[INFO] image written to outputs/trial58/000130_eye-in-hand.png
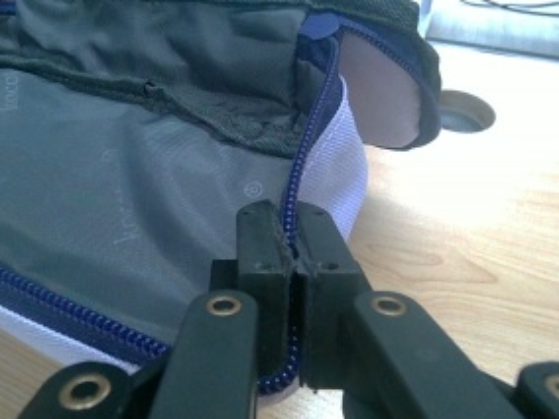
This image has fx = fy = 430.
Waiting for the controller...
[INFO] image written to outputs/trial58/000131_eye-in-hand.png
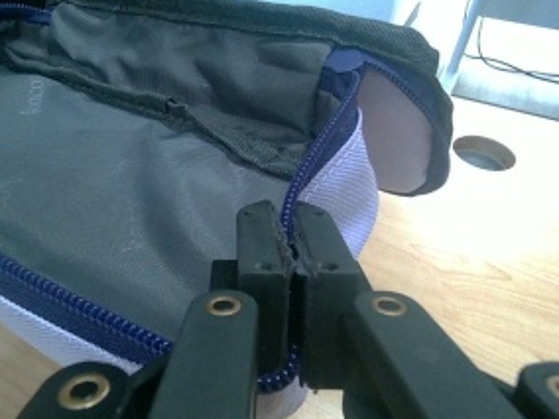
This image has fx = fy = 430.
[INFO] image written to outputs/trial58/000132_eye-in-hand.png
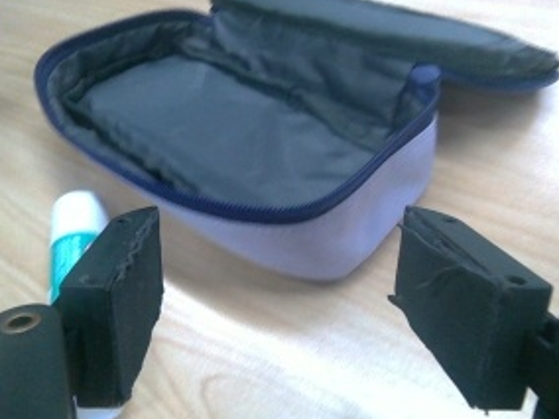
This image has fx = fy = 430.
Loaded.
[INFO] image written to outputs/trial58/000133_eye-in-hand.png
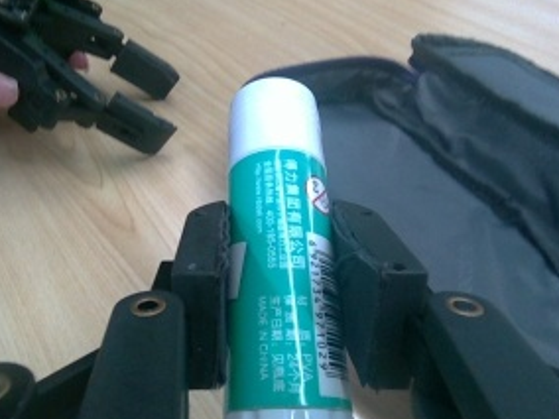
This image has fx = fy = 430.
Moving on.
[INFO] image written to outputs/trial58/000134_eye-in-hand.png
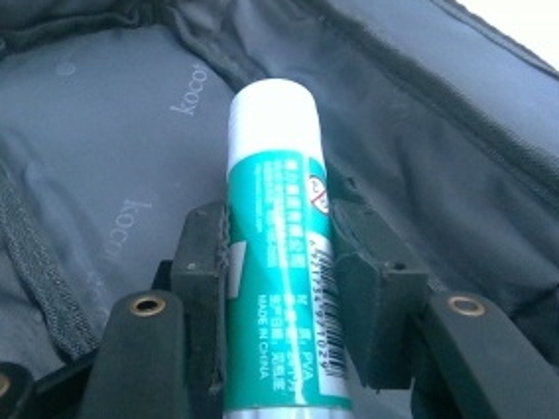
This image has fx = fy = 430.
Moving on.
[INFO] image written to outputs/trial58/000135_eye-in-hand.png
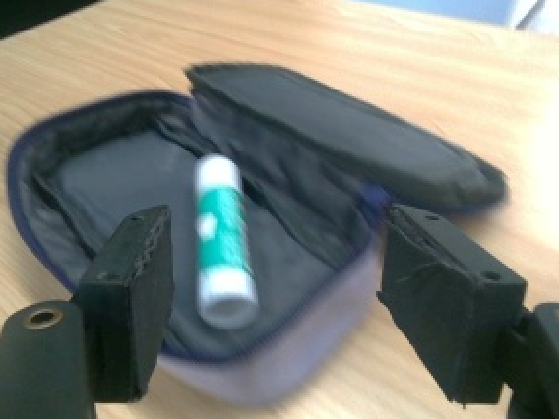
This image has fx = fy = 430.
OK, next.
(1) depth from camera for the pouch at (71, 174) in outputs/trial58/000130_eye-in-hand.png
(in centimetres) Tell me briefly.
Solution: Somewhere near 14.9 cm.
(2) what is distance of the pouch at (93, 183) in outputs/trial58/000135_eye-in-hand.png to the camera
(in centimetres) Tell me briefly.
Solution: Approximately 26.0 cm.
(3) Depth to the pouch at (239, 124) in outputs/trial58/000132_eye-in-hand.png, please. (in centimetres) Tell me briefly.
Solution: Its depth is about 24.0 cm.
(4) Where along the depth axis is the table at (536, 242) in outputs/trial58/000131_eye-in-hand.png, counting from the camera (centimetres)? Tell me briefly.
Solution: Somewhere near 30.1 cm.
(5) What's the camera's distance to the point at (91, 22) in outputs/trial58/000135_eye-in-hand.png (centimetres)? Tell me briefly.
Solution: It's about 49.8 cm away.
